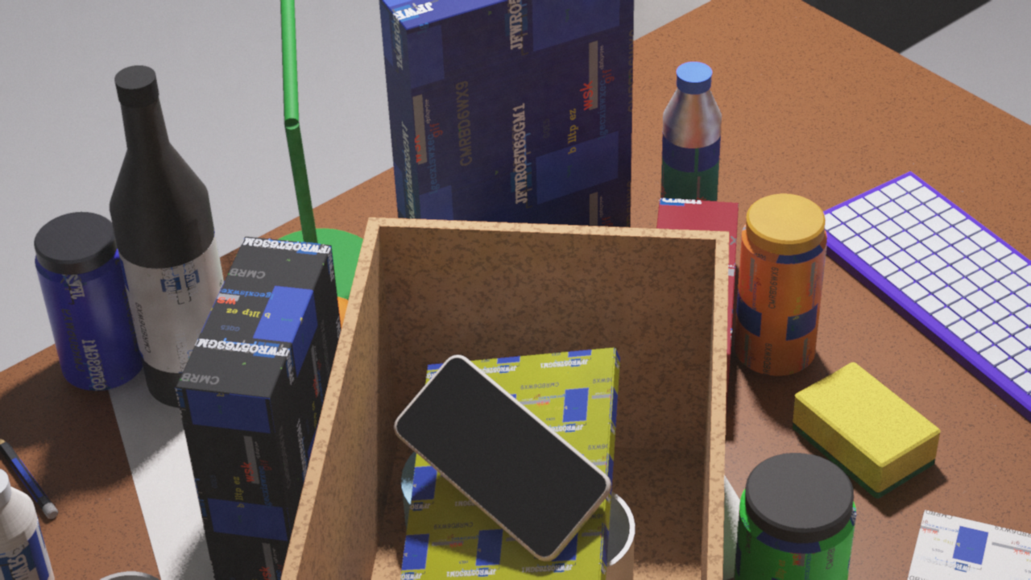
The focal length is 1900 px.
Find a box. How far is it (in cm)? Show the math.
Location: (259, 400)
Endpoints: (210, 558), (287, 241)
Size in pixels = √((287 − 210)² + (558 − 241)²) = 326 px
Physical size ≈ 23.6 cm
Distance from the camera = focal length × physical size / size in pixels = 1900 × 23.6 / 326 = 137.5 cm
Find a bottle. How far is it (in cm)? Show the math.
Location: (691, 138)
Endpoints: (688, 199), (694, 62)
Size in pixels = √((694 − 688)² + (199 − 62)²) = 137 px
Physical size ≈ 12.5 cm
Distance from the camera = focal length × physical size / size in pixels = 1900 × 12.5 / 137 = 173.4 cm
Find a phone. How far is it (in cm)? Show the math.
Location: (503, 457)
Endpoints: (421, 390), (582, 525)
Size in pixels = √((582 − 421)² + (525 − 390)²) = 210 px
Physical size ≈ 14.7 cm
Distance from the camera = focal length × physical size / size in pixels = 1900 × 14.7 / 210 = 133.0 cm
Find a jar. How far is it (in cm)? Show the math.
Location: (795, 520)
Endpoints: (739, 516), (855, 516)
Size in pixels = 855 − 739 = 116 px
Physical size ≈ 7.9 cm
Distance from the camera = focal length × physical size / size in pixels = 1900 × 7.9 / 116 = 129.4 cm
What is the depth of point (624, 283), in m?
1.389
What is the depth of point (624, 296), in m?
1.397
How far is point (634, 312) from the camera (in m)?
1.406
